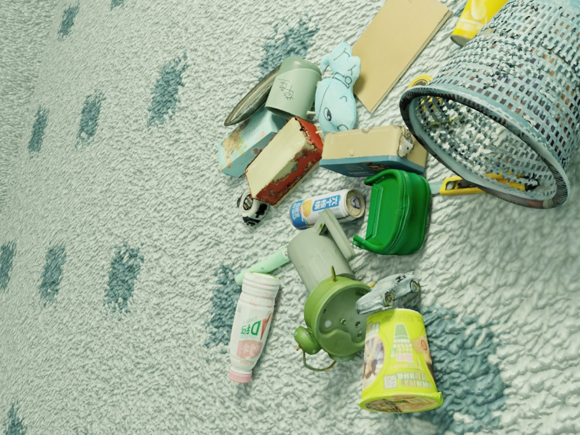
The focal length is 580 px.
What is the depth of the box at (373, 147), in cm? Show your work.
Opposite edges: (321, 155), (426, 151)
Real size ~ 16.8 cm
Size in pixels = sqrt((426 - 321)**2 + (155 - 151)**2) = 105 px
Depth = focal length * real size / size in pixels = 580 * 16.8 / 105 = 92.8 cm
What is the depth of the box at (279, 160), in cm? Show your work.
Opposite edges: (316, 128), (253, 197)
Real size ~ 17.7 cm
Size in pixels = sqrt((316 - 253)**2 + (197 - 128)**2) = 93 px
Depth = focal length * real size / size in pixels = 580 * 17.7 / 93 = 110.4 cm
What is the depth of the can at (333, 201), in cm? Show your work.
Opposite edges: (290, 217), (365, 201)
Real size ~ 13.2 cm
Size in pixels = sqrt((365 - 290)**2 + (217 - 201)**2) = 77 px
Depth = focal length * real size / size in pixels = 580 * 13.2 / 77 = 99.4 cm
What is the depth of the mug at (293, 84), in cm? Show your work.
Opposite edges: (306, 59), (284, 116)
Real size ~ 11.6 cm
Size in pixels = sqrt((306 - 284)**2 + (116 - 59)**2) = 61 px
Depth = focal length * real size / size in pixels = 580 * 11.6 / 61 = 110.3 cm
